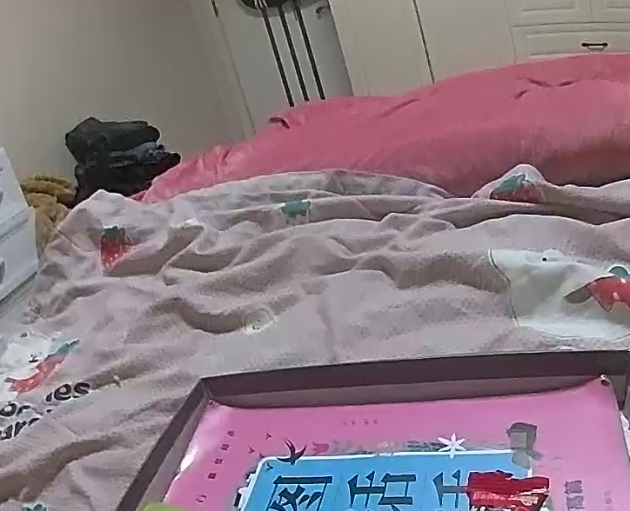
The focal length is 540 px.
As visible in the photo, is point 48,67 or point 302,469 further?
point 48,67

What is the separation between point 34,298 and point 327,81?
9.194ft

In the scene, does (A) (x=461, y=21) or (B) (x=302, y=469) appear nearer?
(B) (x=302, y=469)

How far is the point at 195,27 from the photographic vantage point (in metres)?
3.203

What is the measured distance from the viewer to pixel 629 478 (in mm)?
222

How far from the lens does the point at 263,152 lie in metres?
0.928

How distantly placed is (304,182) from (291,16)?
9.281 feet

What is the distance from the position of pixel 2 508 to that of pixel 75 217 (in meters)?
0.488

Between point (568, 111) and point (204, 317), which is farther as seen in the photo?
point (568, 111)

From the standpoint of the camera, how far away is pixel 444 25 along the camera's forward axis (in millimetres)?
2370

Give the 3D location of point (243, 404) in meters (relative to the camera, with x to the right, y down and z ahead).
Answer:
(-0.053, 0.107, 0.377)

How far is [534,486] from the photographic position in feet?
0.674

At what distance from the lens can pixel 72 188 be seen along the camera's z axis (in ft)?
5.779

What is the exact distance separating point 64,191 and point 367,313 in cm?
160.8

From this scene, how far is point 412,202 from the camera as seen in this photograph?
0.628m

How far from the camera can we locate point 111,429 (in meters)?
0.380

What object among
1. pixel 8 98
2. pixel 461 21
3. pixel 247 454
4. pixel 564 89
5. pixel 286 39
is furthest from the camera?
pixel 286 39

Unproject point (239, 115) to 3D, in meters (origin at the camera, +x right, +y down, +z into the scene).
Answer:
(-0.504, -0.959, 3.488)

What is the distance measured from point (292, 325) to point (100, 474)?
0.203 metres

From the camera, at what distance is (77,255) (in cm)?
73.9

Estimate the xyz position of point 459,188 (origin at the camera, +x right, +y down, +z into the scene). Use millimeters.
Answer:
(179, -91, 663)

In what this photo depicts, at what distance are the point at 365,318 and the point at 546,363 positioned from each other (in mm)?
166

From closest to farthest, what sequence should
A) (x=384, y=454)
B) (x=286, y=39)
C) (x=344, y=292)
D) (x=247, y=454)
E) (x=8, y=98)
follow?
(x=384, y=454) < (x=247, y=454) < (x=344, y=292) < (x=8, y=98) < (x=286, y=39)
